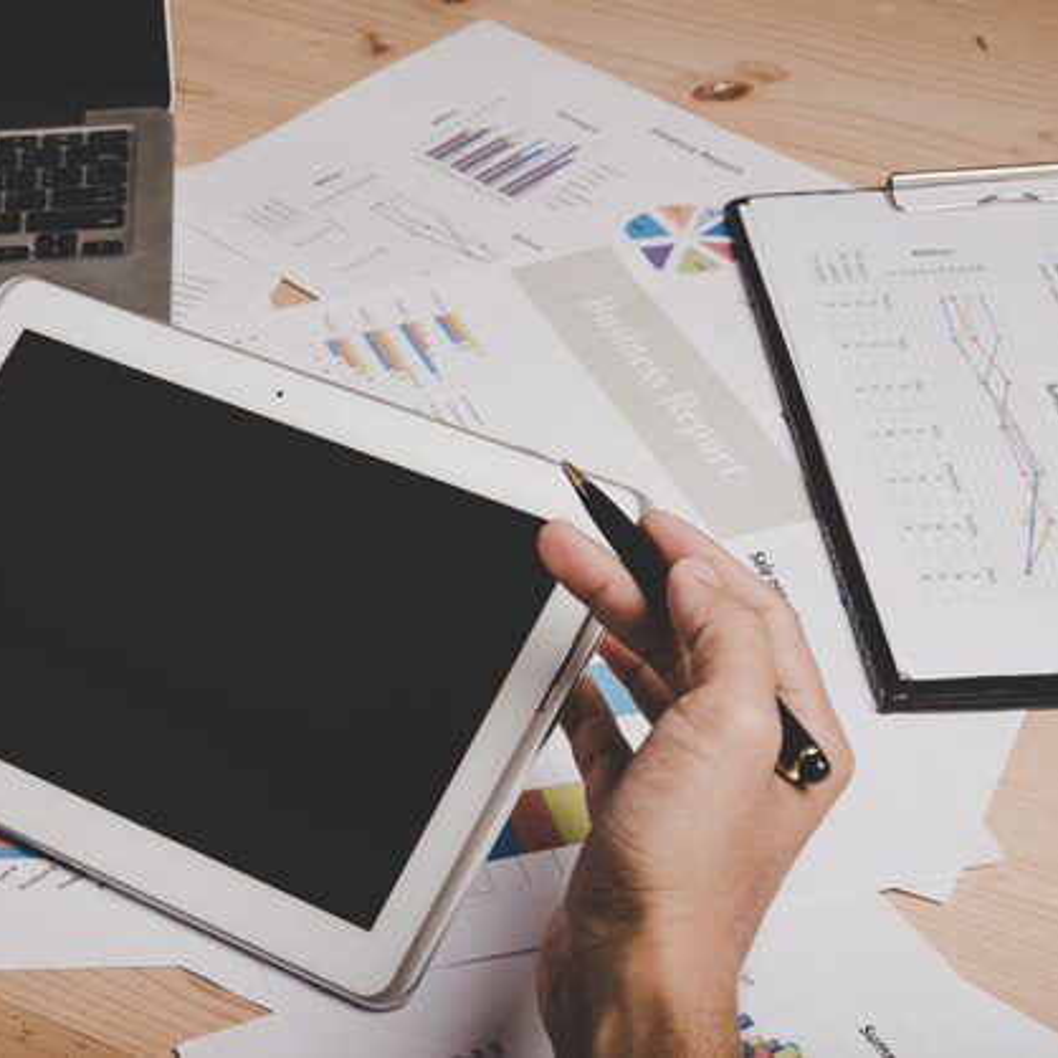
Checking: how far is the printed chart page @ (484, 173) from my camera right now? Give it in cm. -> 75.6 centimetres.
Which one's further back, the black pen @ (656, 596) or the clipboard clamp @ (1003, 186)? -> The clipboard clamp.
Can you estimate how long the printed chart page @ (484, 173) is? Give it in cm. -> 26.8 centimetres.
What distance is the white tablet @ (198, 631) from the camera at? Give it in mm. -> 593 millimetres.
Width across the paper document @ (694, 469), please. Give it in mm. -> 232 millimetres.
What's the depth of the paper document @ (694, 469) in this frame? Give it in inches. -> 26.3 inches.
